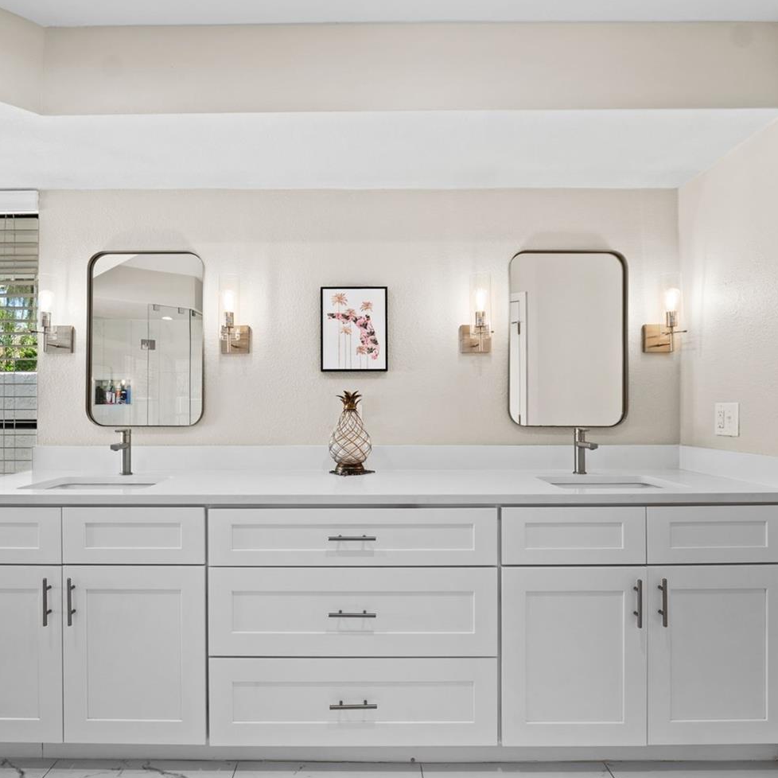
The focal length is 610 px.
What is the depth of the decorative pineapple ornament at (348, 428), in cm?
241.8
